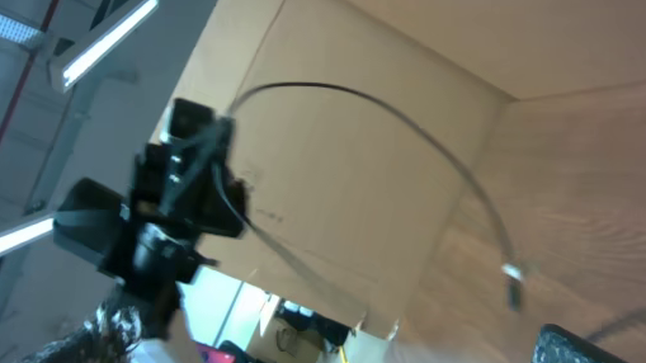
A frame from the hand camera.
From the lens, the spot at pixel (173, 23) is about 3.5 m away.
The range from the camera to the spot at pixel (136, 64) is 3.5 m.
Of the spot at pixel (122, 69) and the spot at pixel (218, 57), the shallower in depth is the spot at pixel (218, 57).
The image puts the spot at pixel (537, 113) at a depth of 1.0 m.
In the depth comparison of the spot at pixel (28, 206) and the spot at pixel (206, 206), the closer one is the spot at pixel (206, 206).
